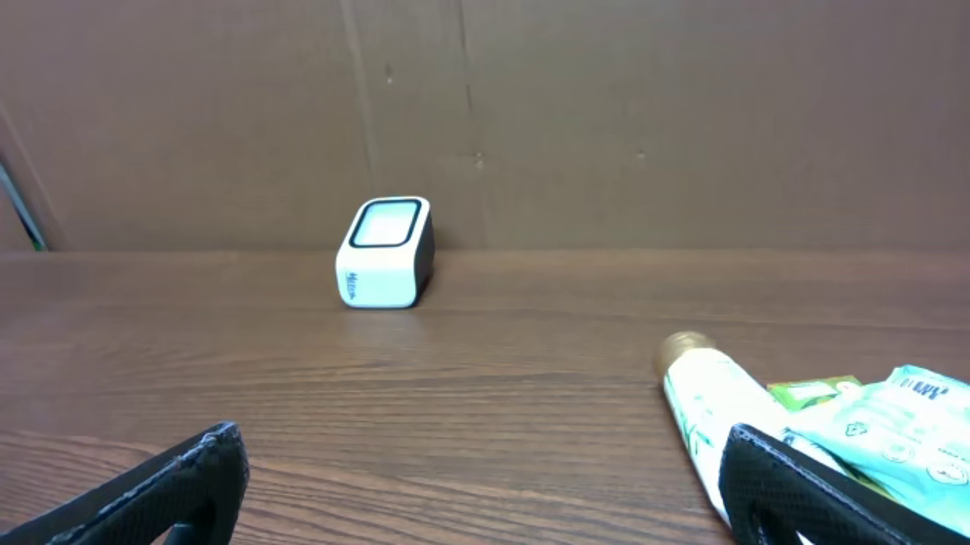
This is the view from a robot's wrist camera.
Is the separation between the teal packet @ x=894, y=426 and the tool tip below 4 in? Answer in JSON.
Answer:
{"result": false}
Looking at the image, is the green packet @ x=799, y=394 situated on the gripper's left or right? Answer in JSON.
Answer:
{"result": "right"}
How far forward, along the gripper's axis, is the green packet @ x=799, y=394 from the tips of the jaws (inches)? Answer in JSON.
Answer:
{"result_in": 6.7}
